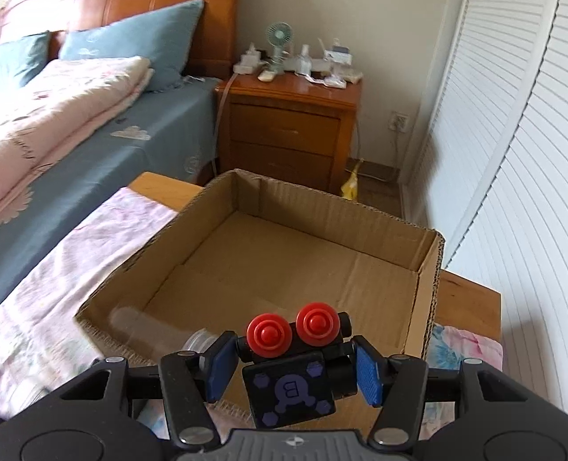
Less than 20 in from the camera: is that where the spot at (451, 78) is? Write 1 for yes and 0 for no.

0

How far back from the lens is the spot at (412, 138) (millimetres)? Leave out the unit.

1380

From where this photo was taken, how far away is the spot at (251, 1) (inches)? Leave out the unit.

44.5

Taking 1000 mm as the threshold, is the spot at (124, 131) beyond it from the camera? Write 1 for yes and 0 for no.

0

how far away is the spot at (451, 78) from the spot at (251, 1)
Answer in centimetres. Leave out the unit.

85.4

